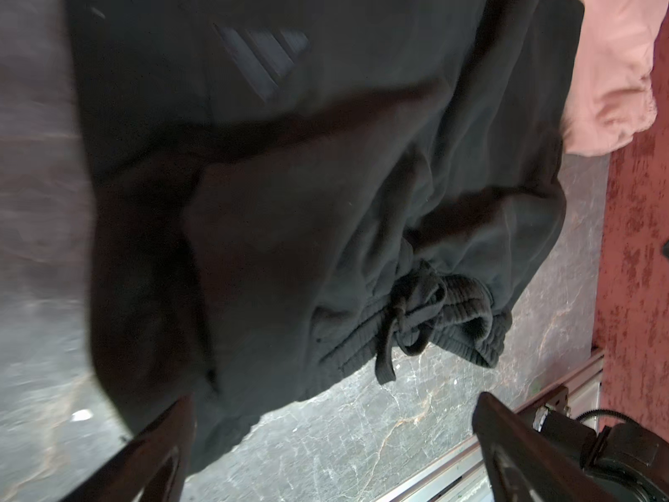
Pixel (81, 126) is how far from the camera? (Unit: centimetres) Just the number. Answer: 13.9
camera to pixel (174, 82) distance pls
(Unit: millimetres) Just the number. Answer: 142
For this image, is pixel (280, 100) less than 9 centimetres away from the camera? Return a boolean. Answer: False
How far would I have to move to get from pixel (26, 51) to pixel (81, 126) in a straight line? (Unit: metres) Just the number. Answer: 0.034
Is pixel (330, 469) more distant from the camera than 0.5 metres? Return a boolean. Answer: False
